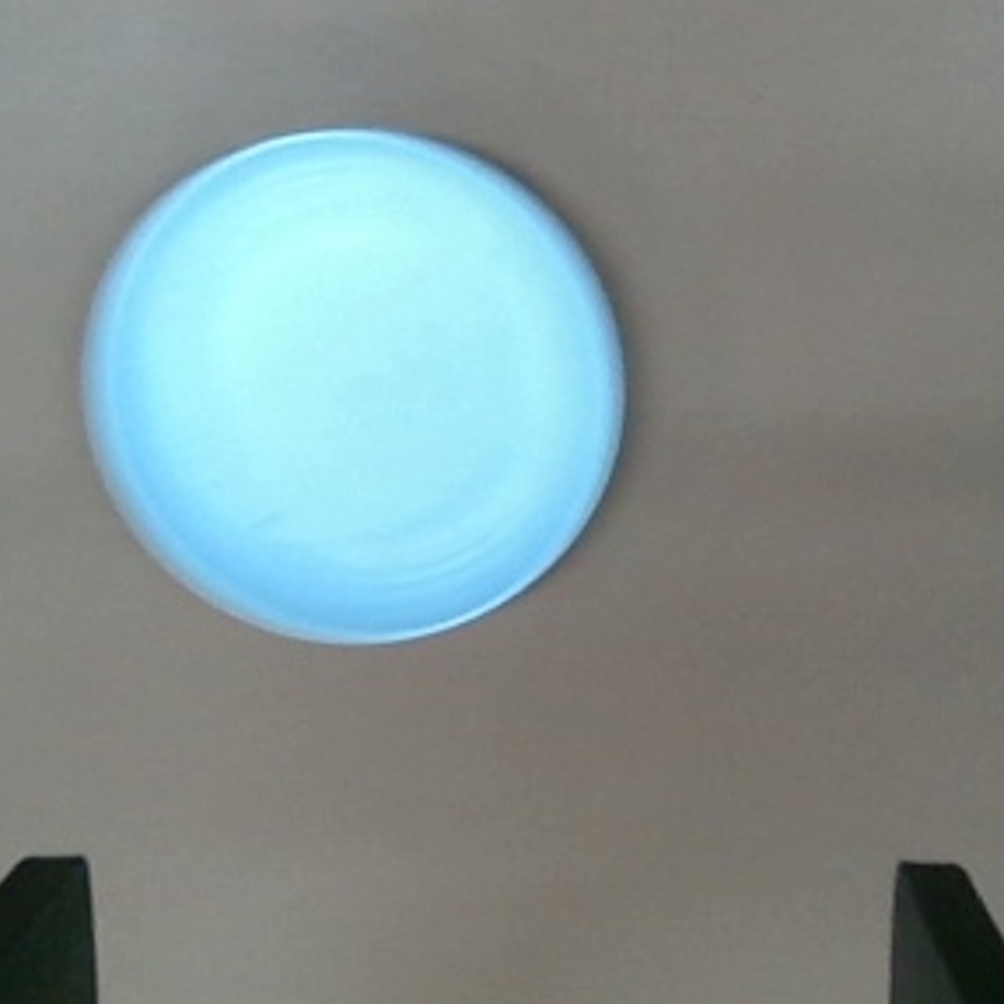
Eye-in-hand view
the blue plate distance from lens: 0.528 meters
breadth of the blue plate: 0.203 meters
